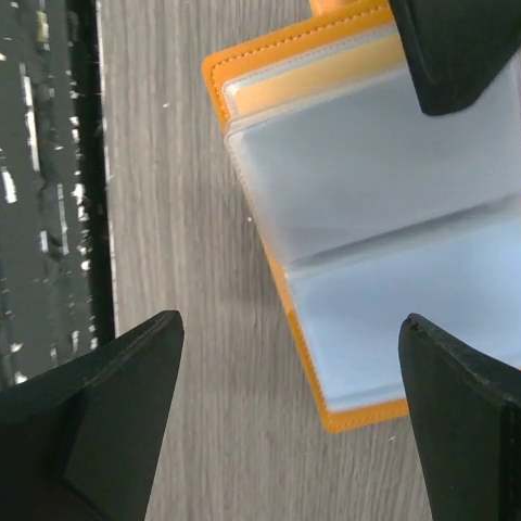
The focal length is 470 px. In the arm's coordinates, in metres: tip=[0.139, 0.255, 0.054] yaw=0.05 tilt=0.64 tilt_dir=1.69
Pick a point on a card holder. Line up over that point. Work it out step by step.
Card holder: at (389, 192)
Where the gripper would land: (292, 290)
Offset right in the picture ≈ 0.034 m
Offset up in the picture ≈ 0.039 m
Picture right, in the arm's axes = (cos(yaw), sin(yaw)) = (cos(0.05), sin(0.05)) = (0.999, 0.050)
Picture up, in the arm's axes = (-sin(yaw), cos(yaw)) = (-0.050, 0.999)
Move = offset right · picture right + offset up · picture up = 0.034 · (0.999, 0.050) + 0.039 · (-0.050, 0.999) = (0.032, 0.041) m
Target = tip + move = (0.139, 0.255) + (0.032, 0.041) = (0.171, 0.296) m
Length of the move = √(0.032² + 0.041²) = 0.052 m
Lined up already (within 0.02 m)? 0.052 ≥ 0.02, so no
